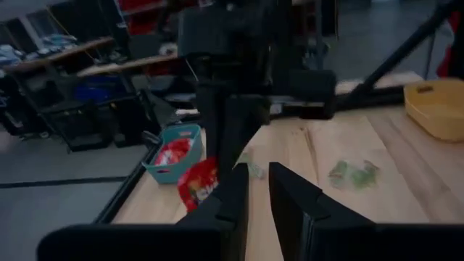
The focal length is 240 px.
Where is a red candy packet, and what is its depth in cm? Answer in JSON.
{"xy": [197, 184], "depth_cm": 19.7}
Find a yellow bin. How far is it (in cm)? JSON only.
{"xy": [433, 97], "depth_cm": 50.6}
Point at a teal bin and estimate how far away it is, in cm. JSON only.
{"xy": [167, 173], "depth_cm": 48.0}
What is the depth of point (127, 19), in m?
3.233
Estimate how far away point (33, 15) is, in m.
3.589
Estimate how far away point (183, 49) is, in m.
0.183
